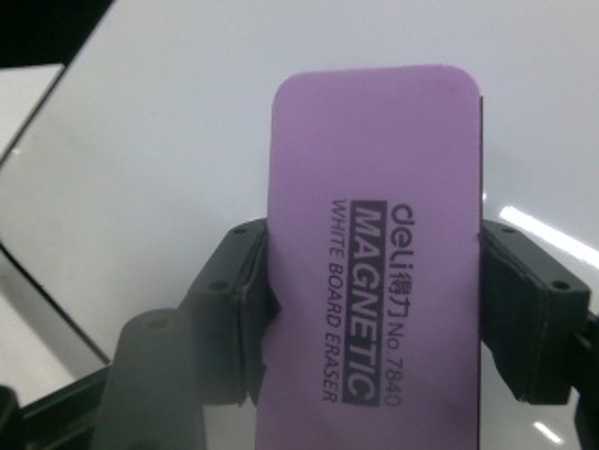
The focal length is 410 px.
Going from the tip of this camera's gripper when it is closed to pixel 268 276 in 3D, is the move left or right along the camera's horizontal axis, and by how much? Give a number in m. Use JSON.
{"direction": "left", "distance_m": 0.025}

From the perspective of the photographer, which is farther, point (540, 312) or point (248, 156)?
point (248, 156)

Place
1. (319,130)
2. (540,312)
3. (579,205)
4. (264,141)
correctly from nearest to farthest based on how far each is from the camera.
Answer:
1. (540,312)
2. (319,130)
3. (579,205)
4. (264,141)

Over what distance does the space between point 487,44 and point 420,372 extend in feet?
0.394

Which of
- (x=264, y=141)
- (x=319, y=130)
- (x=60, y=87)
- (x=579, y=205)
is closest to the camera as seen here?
(x=319, y=130)

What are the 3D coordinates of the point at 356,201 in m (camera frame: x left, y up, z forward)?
(-0.012, 0.005, 0.085)

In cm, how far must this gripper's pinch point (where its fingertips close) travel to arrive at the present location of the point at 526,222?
5.8

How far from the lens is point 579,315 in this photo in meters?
0.063

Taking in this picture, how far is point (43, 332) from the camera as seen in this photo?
0.202 metres

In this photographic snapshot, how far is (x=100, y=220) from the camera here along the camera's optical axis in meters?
0.183

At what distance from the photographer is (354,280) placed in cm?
8.4

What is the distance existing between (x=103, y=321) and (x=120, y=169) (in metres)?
0.065

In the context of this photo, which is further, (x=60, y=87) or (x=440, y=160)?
(x=60, y=87)

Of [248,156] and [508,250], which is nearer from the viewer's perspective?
[508,250]

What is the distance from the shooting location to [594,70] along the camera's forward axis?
0.127 metres

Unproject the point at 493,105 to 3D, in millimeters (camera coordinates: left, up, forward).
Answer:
(-67, 41, 136)

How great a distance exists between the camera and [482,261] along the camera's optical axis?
0.080 metres

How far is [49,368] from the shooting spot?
0.190 meters

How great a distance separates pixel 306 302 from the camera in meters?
0.087

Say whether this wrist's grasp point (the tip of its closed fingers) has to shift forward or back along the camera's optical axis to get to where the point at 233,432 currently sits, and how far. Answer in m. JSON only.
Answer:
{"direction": "forward", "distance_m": 0.029}

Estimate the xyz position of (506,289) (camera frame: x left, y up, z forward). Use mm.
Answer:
(-39, -12, 73)

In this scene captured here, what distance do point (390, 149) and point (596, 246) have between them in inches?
3.28

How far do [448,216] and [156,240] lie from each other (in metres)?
0.128

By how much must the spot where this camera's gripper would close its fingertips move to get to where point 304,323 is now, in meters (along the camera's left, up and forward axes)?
(0.017, -0.014, -0.025)

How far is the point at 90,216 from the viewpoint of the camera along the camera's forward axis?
7.31 inches

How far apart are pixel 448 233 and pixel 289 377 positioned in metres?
0.045

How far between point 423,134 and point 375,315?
0.126 ft
